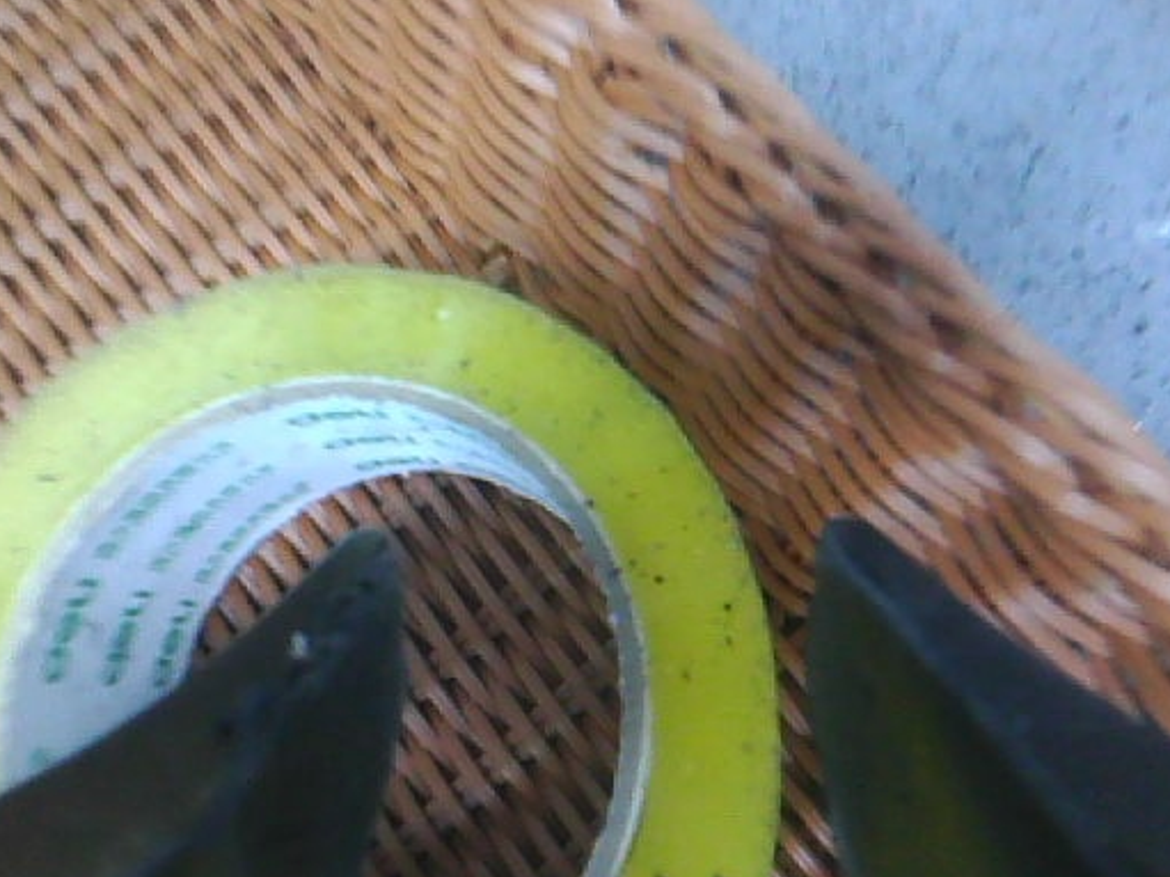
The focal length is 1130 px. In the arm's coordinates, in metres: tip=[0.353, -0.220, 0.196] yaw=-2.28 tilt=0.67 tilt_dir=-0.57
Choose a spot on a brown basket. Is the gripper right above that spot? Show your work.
Brown basket: at (175, 65)
Where the gripper would land: (604, 665)
Offset right in the picture ≈ -0.091 m
Offset up in the picture ≈ 0.114 m
Picture right, in the arm's axes = (cos(yaw), sin(yaw)) = (cos(-2.28), sin(-2.28)) = (-0.651, -0.759)
Picture up, in the arm's axes = (-sin(yaw), cos(yaw)) = (0.759, -0.651)
Move = offset right · picture right + offset up · picture up = -0.091 · (-0.651, -0.759) + 0.114 · (0.759, -0.651) = (0.146, -0.005) m
Goal = tip + move = (0.353, -0.220) + (0.146, -0.005) = (0.499, -0.225) m
Length of the move = √(0.146² + (-0.005)²) = 0.146 m
Lined up (within 0.02 m)? 0.146 ≥ 0.02, so no
